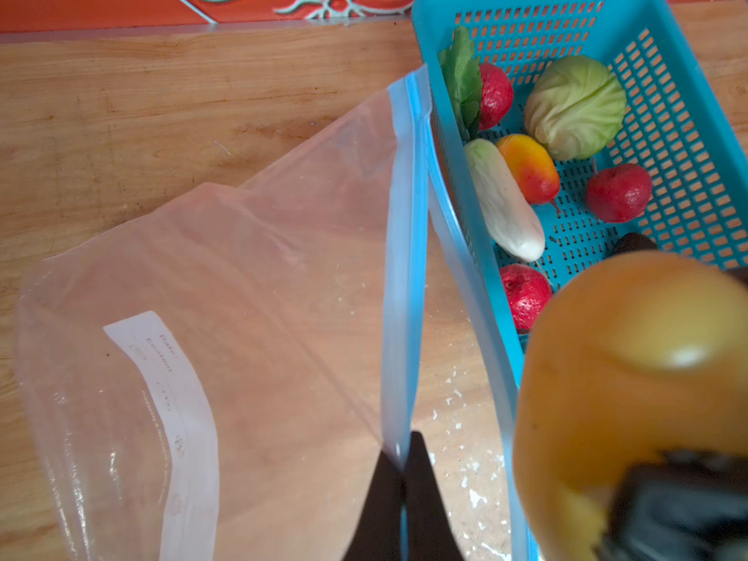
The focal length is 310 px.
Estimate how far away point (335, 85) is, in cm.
38.0
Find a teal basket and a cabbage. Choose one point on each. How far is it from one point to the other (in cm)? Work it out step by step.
Teal basket: at (709, 217), depth ≈ 30.2 cm
Cabbage: at (575, 108), depth ≈ 30.9 cm
Difference in the image plane ≈ 16.1 cm
Depth difference = 30.9 - 30.2 = 0.7 cm
Straight-line distance = √(difference in the image plane² + depth difference²) = √(16.1² + 0.7²) = 16.1 cm
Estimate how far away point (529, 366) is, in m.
0.087
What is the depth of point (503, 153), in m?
0.336
